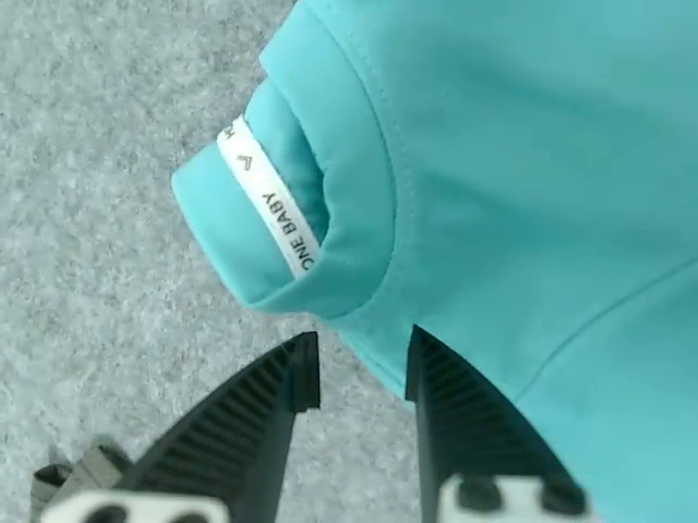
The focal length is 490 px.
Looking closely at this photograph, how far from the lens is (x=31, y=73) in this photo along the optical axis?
19.8cm

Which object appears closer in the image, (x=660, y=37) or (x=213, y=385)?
(x=660, y=37)

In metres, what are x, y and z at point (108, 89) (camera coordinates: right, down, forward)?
(-0.090, -0.065, 0.185)

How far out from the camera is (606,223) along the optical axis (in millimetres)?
132

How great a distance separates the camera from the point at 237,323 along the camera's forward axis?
0.18 metres

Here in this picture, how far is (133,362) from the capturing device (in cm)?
19.9

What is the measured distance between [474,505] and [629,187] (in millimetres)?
96

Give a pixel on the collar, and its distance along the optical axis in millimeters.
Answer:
(328, 218), 138 millimeters

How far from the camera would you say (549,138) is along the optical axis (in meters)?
0.13

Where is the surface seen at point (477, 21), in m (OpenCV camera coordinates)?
(0.032, -0.060, 0.123)

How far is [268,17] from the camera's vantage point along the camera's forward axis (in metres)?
0.16

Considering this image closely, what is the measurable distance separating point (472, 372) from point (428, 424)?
0.02 m

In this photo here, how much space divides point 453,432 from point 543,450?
0.02 m

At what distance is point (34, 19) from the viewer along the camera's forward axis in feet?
0.64

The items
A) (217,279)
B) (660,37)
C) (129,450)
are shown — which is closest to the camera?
(660,37)

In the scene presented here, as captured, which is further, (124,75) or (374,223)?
(124,75)

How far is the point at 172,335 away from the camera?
0.19m

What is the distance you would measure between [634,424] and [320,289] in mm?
96
